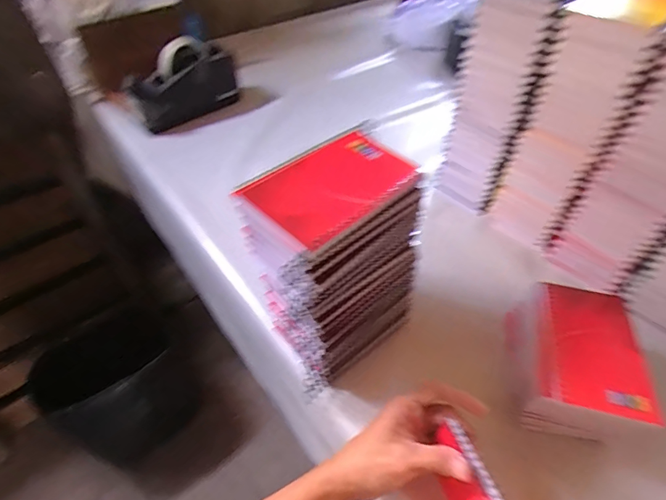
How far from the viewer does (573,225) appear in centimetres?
49.7

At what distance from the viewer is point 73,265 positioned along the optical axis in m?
1.008

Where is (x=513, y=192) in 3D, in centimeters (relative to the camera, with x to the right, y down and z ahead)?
(23.9, -7.6, 53.8)

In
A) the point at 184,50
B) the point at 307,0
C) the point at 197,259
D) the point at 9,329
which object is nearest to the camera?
the point at 184,50

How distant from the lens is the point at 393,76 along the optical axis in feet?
3.082

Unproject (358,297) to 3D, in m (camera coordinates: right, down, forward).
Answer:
(0.023, 0.042, 0.361)

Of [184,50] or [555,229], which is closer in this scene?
[555,229]

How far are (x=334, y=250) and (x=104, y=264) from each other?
0.976 metres

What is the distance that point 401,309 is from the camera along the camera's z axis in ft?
1.446

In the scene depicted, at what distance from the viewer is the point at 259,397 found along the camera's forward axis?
1.206 meters

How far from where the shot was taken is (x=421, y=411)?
0.335 m

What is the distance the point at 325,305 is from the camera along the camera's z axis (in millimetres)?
328

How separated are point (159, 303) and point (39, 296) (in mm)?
292

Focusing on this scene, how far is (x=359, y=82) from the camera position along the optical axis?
909 millimetres

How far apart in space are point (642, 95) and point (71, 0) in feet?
2.818

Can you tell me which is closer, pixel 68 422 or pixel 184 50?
pixel 184 50

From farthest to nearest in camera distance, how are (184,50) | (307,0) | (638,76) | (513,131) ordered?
(307,0), (184,50), (513,131), (638,76)

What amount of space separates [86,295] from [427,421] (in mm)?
984

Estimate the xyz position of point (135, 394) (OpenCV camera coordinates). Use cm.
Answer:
(-42.5, 31.1, 87.6)

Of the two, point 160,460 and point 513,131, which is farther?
point 160,460

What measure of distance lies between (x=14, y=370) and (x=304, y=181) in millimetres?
1066

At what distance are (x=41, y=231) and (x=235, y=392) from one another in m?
0.652

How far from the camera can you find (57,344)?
3.345 feet
